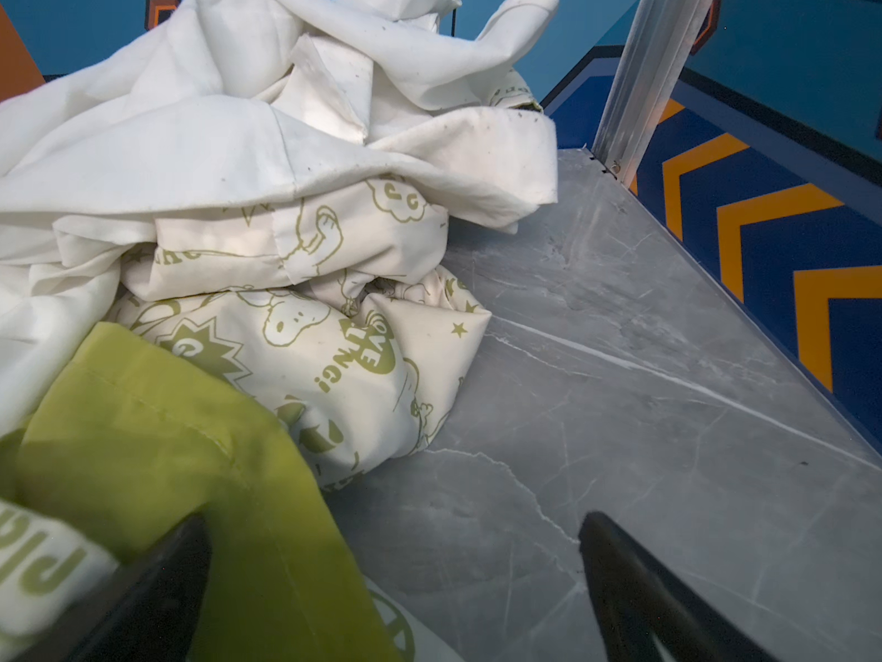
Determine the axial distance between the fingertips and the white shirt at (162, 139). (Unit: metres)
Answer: 0.089
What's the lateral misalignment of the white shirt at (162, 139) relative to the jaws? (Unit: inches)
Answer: left 3.3
